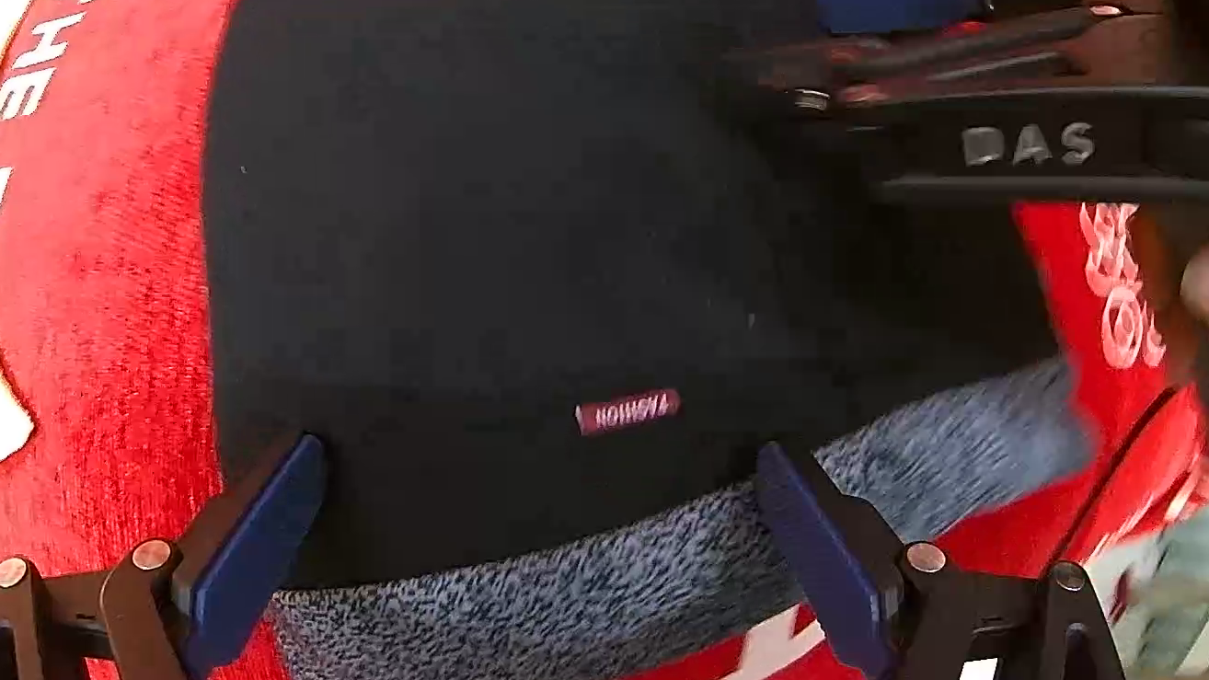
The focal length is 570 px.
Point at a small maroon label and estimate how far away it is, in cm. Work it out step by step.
Pixel: (627, 411)
Edges: (577, 422), (680, 401)
Size in pixels = √((680 - 577)² + (422 - 401)²) = 105 px
True size ≈ 2.6 cm
Depth = focal length · true size / size in pixels = 570 · 2.6 / 105 = 14.1 cm
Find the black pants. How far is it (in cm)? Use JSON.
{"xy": [501, 204], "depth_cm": 14.5}
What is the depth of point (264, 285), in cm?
13.9
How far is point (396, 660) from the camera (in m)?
0.112
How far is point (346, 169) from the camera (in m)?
0.148
